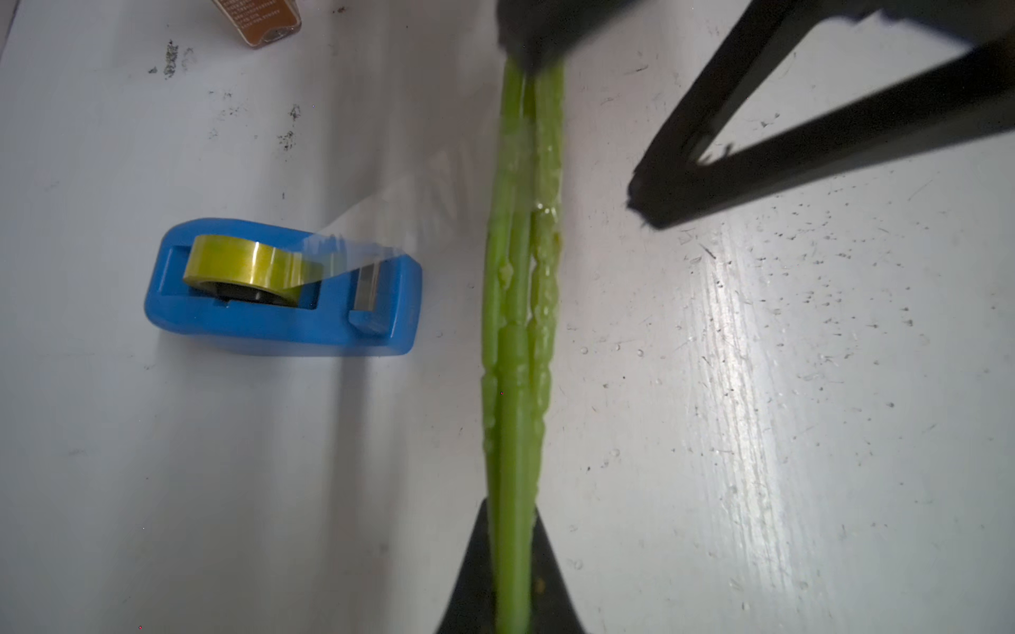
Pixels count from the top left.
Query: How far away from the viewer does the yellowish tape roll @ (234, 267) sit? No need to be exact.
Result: 0.15 metres
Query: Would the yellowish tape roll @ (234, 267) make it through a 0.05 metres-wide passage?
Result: Yes
